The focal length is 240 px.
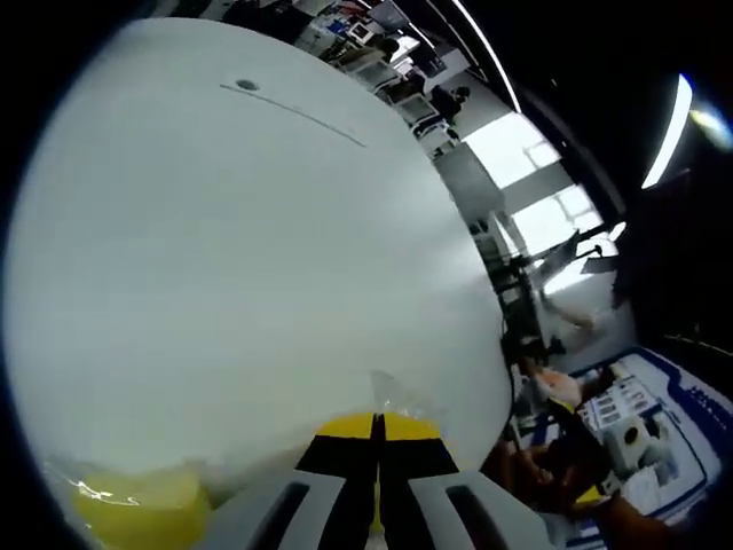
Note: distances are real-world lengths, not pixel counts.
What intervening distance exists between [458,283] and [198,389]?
0.43 m

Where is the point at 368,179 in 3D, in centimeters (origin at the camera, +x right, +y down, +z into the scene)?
(-1.7, -18.2, 33.4)

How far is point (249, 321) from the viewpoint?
13.9 cm

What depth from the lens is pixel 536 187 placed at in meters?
3.59

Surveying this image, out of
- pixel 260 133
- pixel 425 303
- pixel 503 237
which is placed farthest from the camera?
pixel 503 237

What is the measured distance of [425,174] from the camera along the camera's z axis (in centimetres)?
61.1

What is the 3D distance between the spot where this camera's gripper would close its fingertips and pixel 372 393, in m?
0.07

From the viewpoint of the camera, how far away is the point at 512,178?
3.86 metres

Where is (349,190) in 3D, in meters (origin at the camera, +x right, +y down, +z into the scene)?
(-0.037, -0.138, 0.284)

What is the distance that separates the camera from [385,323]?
0.781 ft

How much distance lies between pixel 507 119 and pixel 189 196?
600.2 centimetres

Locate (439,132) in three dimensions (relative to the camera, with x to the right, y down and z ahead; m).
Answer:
(0.953, -2.663, 3.102)

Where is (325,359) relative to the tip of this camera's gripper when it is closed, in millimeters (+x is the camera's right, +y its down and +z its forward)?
(-37, -6, 49)

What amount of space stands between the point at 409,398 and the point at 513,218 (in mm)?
4804

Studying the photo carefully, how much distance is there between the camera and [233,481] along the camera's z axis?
0.288ft

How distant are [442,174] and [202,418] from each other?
1462mm

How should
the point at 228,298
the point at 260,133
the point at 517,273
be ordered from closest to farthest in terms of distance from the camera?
1. the point at 228,298
2. the point at 260,133
3. the point at 517,273

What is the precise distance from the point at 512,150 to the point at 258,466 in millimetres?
5598

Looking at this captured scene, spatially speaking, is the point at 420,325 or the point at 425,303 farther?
the point at 425,303

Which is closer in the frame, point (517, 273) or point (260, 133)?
point (260, 133)

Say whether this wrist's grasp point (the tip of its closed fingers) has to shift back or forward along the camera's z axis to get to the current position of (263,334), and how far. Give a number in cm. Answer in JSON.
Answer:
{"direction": "forward", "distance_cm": 1.9}

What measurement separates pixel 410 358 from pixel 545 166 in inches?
206.94

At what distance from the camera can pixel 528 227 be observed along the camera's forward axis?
12.411ft

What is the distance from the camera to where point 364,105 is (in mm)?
526

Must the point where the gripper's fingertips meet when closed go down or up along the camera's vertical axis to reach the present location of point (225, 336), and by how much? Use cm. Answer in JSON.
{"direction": "up", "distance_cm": 2.9}

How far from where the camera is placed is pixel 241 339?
0.429 feet

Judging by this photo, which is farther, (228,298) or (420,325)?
(420,325)
